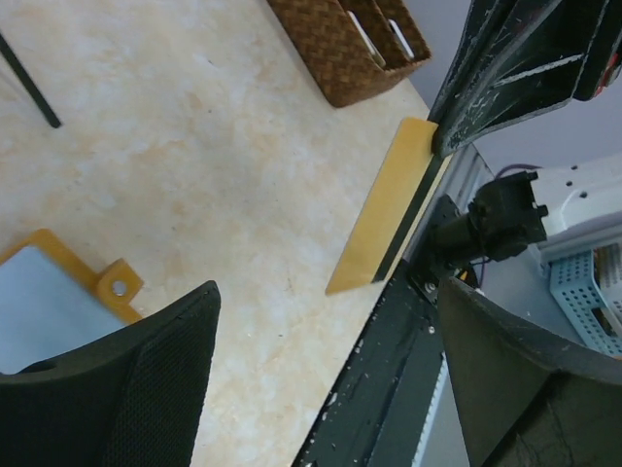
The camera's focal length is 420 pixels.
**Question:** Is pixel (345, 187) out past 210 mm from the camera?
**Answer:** yes

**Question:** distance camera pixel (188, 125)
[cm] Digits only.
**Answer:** 37.9

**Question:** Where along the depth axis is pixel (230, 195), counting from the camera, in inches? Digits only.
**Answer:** 15.1

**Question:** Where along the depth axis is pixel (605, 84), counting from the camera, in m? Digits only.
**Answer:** 0.189

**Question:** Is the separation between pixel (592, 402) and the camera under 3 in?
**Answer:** yes

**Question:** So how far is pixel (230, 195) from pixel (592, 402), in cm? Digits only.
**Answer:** 35.0

